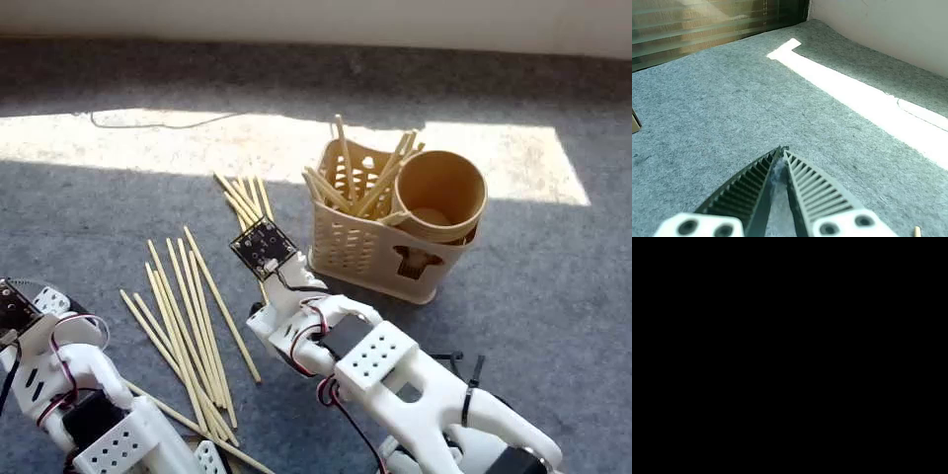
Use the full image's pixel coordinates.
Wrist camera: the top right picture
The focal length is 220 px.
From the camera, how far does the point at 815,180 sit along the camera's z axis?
0.347ft

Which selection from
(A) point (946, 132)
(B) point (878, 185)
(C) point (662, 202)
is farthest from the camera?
(A) point (946, 132)

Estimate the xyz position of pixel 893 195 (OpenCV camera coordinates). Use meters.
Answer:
(0.104, 0.077, 0.224)

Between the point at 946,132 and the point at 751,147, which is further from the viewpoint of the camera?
the point at 946,132

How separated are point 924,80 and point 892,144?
192mm

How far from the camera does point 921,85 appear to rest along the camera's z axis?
38.1 cm

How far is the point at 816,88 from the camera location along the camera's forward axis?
1.159 ft

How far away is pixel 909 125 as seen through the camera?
303 mm

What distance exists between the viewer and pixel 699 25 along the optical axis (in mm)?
447

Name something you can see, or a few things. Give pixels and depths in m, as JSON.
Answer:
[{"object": "brown slatted panel", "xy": [706, 25], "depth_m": 0.458}]

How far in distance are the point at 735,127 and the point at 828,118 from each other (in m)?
0.12

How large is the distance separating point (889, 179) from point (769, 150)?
13.3cm

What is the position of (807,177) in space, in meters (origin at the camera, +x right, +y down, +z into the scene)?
(0.008, 0.028, 0.108)

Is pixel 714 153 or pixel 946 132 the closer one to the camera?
pixel 714 153

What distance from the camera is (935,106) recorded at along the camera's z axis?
33.8cm

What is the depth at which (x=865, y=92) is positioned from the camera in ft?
1.17

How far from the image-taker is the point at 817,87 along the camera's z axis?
1.167 ft

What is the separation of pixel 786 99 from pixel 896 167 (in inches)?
6.57
